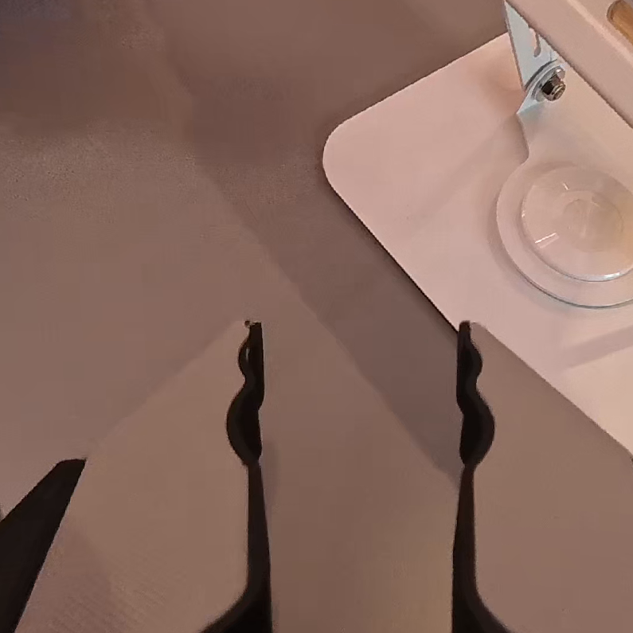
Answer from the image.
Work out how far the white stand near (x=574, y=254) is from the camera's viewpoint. 0.295 m
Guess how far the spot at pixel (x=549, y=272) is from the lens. 0.294 m
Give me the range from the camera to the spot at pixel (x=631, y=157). 0.329 m
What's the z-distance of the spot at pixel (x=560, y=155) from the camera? 0.325 m
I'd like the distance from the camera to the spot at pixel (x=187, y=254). 0.299 m
